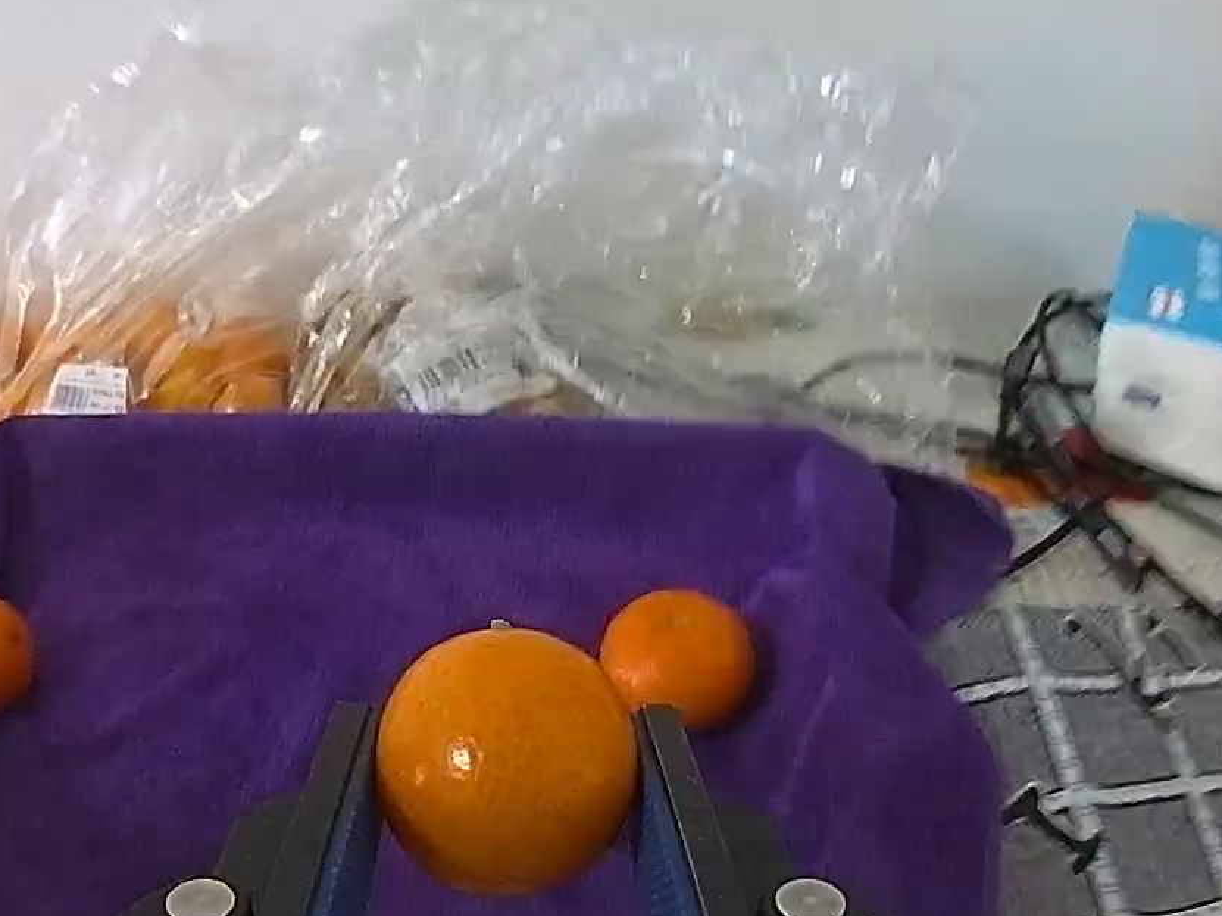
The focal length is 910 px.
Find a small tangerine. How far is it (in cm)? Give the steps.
Location: (683, 655)
Opposite edges: (605, 631), (756, 679)
Span in the image = sqrt((756 - 605)**2 + (679 - 631)**2) = 158 px
Actual span ~ 4.1 cm
Distance = focal length * actual span / span in the image = 910 * 4.1 / 158 = 23.6 cm
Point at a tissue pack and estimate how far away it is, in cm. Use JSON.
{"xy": [1202, 368], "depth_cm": 25.7}
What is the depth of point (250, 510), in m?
0.32
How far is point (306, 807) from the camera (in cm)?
9.0
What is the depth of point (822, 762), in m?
0.19
